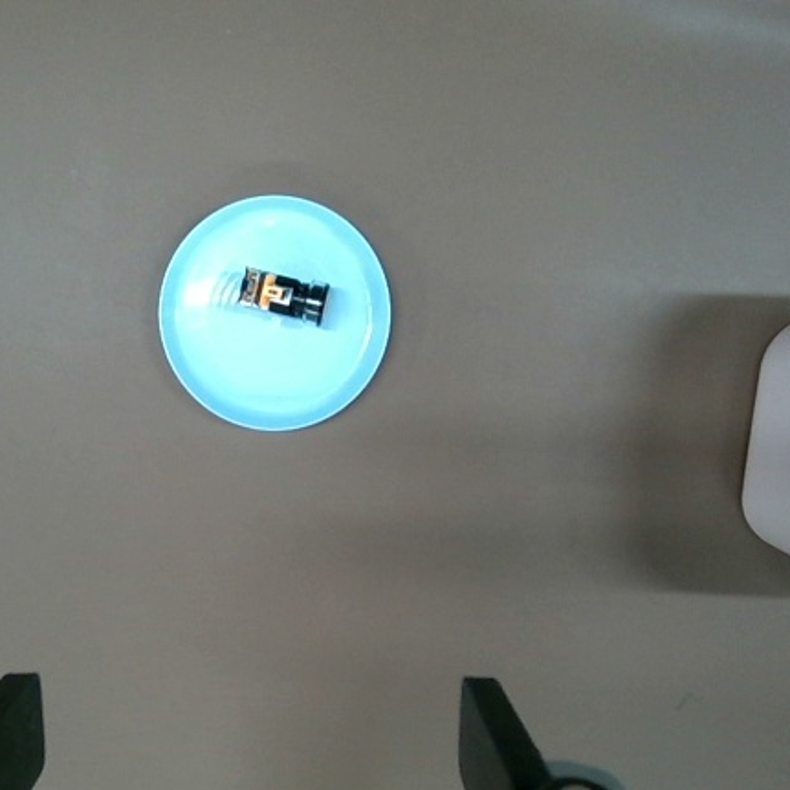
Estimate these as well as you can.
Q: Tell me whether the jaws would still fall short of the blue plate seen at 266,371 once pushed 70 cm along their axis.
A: no
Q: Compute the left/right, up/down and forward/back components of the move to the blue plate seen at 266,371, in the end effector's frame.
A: 1.4 cm left / 8.8 cm up / 43.3 cm forward
